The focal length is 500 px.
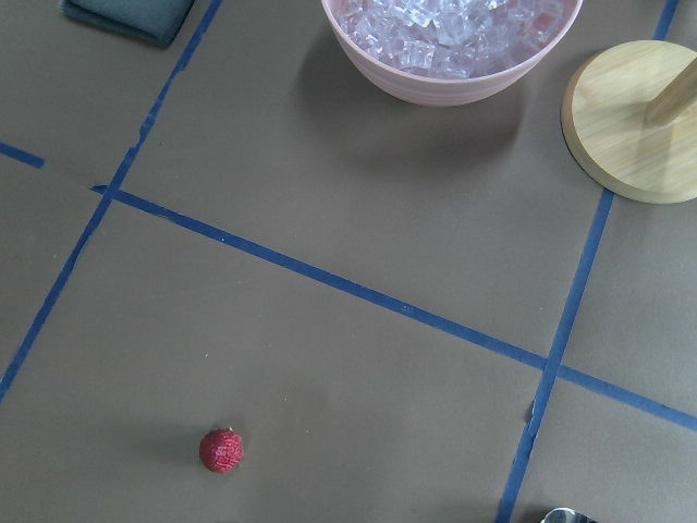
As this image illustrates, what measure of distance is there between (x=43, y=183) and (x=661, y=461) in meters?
0.555

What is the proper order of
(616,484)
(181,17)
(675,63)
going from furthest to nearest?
(181,17) → (675,63) → (616,484)

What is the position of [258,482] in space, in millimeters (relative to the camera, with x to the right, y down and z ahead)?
(-69, 168, 381)

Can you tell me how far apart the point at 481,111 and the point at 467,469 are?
297mm

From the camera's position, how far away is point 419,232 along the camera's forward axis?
0.422 m

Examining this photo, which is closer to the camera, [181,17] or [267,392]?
[267,392]

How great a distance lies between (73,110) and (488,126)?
0.378m

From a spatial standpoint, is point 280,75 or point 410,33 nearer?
point 410,33

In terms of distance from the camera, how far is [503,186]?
42.8 cm

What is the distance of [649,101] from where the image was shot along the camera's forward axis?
1.388 feet

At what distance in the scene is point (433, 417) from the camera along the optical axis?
0.386m

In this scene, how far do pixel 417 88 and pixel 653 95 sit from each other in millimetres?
215

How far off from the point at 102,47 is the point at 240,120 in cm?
15.8

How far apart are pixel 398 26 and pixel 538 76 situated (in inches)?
5.52

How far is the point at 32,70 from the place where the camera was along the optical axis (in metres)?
0.476

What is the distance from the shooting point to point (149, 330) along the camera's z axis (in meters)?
0.412

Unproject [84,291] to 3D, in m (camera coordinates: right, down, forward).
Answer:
(-0.223, 0.027, 0.422)

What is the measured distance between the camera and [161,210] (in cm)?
43.7

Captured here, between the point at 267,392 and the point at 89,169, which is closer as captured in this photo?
the point at 267,392

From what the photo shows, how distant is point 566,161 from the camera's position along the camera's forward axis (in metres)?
0.430

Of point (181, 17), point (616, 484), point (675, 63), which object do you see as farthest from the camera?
point (181, 17)

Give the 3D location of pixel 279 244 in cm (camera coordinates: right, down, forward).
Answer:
(-5.9, -1.3, 42.5)

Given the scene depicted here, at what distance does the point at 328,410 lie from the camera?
0.391 metres
